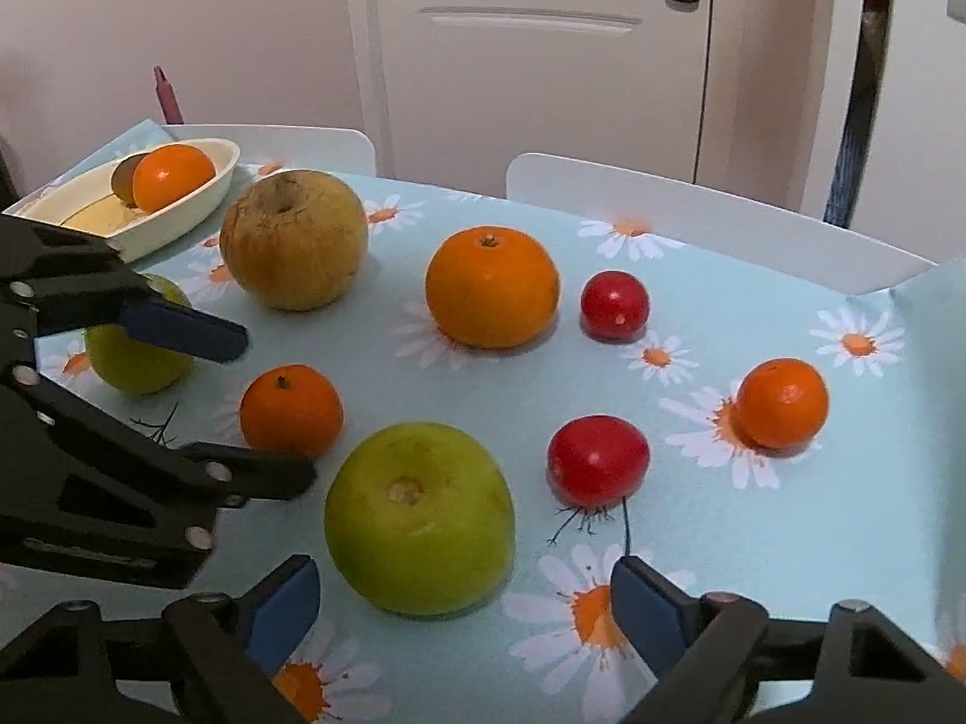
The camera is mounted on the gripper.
Planning a pinch grasp: is the green apple narrower than the 10 centimeters finger gap? True or false?

True

What's the depth to the daisy cloth, in centimeters? Number only.

18.4

I'm wondering how far the daisy cloth near (818, 539) is from the bowl near (211, 185). I need it in centimeters. Number only.

39.2

closer one? the bowl / the green apple

green apple

